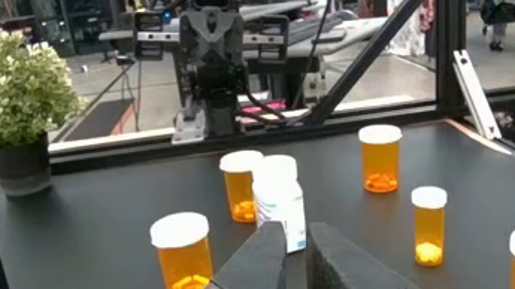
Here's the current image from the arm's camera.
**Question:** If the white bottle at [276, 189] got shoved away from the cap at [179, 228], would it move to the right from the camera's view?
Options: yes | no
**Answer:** yes

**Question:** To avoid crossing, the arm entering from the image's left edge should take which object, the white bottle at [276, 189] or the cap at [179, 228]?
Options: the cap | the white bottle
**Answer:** the cap

